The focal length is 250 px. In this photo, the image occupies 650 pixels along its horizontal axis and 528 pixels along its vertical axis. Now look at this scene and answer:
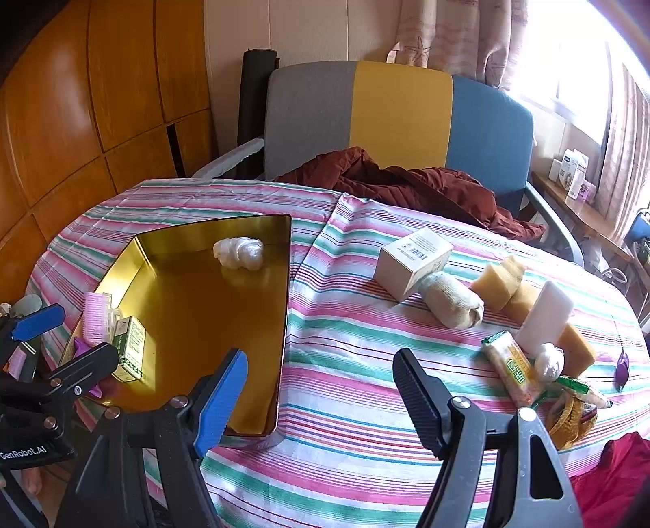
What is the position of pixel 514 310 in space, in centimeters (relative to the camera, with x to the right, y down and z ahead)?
(26.3, 3.6, 26.1)

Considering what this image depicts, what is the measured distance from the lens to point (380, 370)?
22.9cm

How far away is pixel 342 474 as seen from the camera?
16.0cm

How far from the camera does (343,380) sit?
0.728 feet

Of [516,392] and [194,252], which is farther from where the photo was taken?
[194,252]

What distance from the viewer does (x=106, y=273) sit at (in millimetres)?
264

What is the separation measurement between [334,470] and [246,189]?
539 mm

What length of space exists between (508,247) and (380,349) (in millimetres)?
359

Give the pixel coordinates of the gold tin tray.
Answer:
(284, 309)

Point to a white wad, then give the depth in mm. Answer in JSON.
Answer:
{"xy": [239, 252], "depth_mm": 308}

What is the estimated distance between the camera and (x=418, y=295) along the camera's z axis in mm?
298

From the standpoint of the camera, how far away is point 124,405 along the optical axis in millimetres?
189

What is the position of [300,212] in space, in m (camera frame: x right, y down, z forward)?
(-0.034, -0.128, 0.433)

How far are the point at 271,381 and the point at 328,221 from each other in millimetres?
271

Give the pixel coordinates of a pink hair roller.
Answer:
[96,319]

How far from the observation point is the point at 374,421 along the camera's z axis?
0.19m

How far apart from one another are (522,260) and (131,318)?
620 mm

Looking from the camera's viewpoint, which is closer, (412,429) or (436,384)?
(436,384)

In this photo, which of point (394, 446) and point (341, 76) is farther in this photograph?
point (341, 76)

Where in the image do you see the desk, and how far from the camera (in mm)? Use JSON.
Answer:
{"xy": [345, 439], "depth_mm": 182}

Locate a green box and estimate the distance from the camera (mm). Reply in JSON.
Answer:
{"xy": [131, 349], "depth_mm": 207}

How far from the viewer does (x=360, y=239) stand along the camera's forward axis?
1.227ft

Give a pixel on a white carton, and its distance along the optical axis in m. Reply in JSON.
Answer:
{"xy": [412, 260], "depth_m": 0.266}
